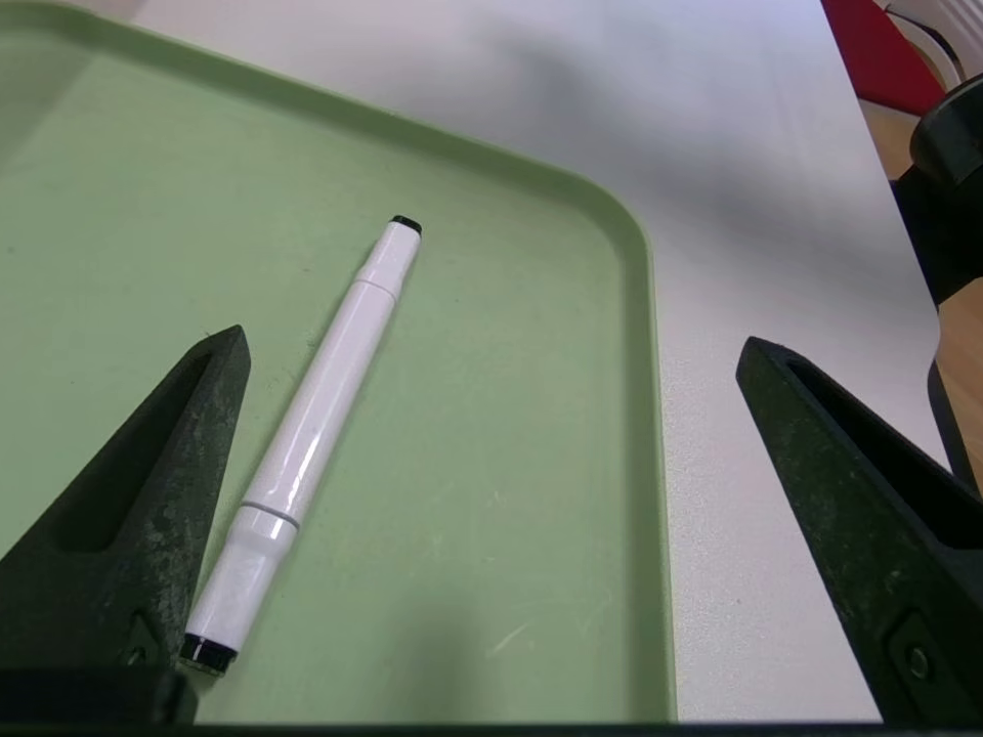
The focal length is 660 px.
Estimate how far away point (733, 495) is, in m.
0.223
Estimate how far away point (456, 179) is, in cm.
26.8
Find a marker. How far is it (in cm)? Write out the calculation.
Pixel: (307, 434)
Edges: (276, 431), (330, 456)
Size in the image = √((330 - 276)² + (456 - 431)²) = 60 px
Real size ≈ 1.6 cm
Distance from the camera = focal length × real size / size in the image = 660 × 1.6 / 60 = 17.6 cm
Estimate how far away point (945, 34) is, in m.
1.178
